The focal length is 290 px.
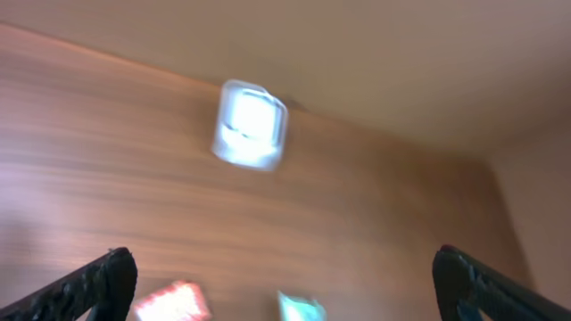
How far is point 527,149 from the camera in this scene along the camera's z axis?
2.649ft

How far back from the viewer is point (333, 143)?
670mm

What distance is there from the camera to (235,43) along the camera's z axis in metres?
0.516

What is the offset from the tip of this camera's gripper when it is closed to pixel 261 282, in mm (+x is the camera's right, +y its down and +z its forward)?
(-40, 166, 380)

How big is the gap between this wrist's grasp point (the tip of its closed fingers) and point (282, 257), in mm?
433

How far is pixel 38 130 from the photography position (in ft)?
1.468

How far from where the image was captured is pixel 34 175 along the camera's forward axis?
1.376 feet

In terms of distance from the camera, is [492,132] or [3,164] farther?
[492,132]

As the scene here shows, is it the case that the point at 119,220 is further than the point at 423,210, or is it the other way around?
the point at 423,210

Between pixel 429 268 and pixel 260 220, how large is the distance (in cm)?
38.8

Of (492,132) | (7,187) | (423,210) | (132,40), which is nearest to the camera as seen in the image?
(7,187)

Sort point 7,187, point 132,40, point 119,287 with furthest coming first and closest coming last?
point 132,40
point 7,187
point 119,287

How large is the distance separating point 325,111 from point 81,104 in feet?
1.591

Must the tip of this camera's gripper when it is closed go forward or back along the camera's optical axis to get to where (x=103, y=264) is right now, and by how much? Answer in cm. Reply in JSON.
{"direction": "back", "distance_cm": 1.7}

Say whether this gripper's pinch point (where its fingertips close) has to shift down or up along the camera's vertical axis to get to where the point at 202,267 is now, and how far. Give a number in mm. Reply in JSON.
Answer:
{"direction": "down", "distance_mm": 132}

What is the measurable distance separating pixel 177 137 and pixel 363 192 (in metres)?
0.401

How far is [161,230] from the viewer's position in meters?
0.452

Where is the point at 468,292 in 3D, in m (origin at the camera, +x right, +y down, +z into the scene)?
(0.048, 0.035, 0.075)

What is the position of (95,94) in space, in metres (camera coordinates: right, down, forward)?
(-0.337, -0.117, 0.506)

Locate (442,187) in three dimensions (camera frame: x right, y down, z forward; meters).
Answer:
(0.406, 0.070, 0.750)

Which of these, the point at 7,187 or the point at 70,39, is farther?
the point at 70,39

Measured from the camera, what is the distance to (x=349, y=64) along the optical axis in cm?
55.6

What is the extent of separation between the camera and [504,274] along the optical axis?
2.300 feet

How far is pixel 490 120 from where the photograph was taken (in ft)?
2.334

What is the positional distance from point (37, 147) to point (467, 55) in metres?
0.742

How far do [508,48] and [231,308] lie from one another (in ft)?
2.127

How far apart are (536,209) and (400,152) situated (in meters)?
0.403
